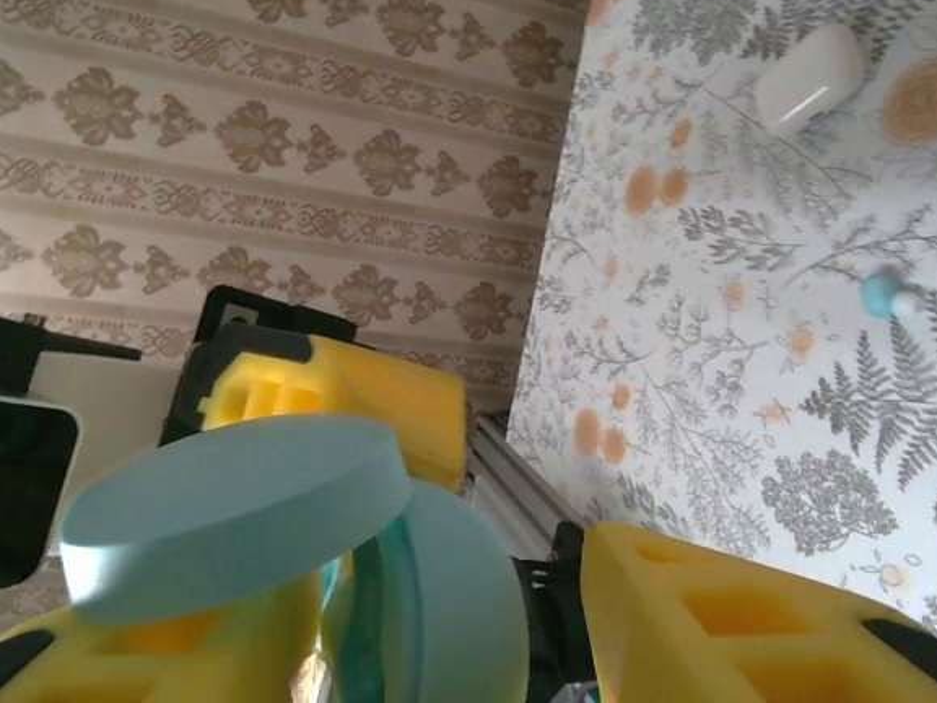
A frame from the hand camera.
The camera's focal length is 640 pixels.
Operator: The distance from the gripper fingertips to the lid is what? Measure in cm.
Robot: 4.1 centimeters.
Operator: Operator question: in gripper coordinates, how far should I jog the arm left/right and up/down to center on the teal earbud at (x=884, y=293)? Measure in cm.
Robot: 20.8 centimeters right, then 4.6 centimeters down.
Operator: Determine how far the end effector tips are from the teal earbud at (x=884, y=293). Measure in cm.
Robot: 29.4 centimeters.
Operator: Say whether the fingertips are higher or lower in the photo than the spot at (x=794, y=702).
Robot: Higher.
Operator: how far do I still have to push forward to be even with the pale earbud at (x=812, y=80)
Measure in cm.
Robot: 28.7 centimeters.
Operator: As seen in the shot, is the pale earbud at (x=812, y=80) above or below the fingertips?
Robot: Above.
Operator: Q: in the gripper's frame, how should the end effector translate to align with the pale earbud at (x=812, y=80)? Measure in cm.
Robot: 19.8 centimeters right, then 4.2 centimeters up.
